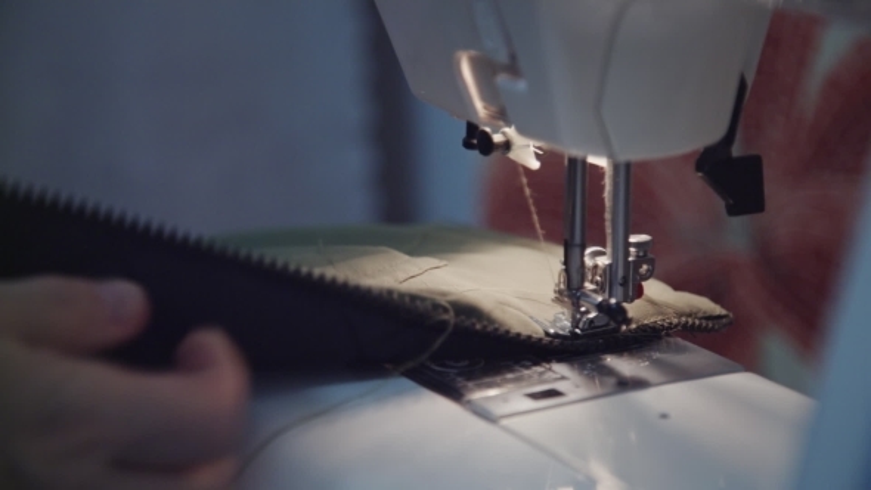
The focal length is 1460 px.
**What's the range from the camera to the presser foot @ <585, 316>?
[A] 32.6 centimeters
[B] 45.8 centimeters**
B

**distance the presser foot @ <585, 316> and the olive green fabric @ <467, 270>
[A] 5.6 centimeters
[B] 1.0 centimeters
[C] 1.7 centimeters
[D] 3.1 centimeters**
A

**Looking at this photo, what's the depth of the metal presser foot @ <597, 264>?
[A] 44.8 centimeters
[B] 24.2 centimeters**
A

**What's the camera depth reading for the olive green fabric @ <467, 270>?
[A] 22.9 centimeters
[B] 49.9 centimeters**
B

**distance camera point <507, 350>
[A] 92.1 centimeters
[B] 45.1 centimeters
[C] 64.4 centimeters
[D] 131.7 centimeters**
B

**Tell me the distance from the viewpoint to point <115, 341>.
[A] 12.7 centimeters
[B] 36.5 centimeters
[C] 21.5 centimeters
[D] 62.0 centimeters**
B

**Tell me how much more distant point <360, 86> is than point <81, 295>.
[A] 14.1 centimeters
[B] 29.2 centimeters**
B

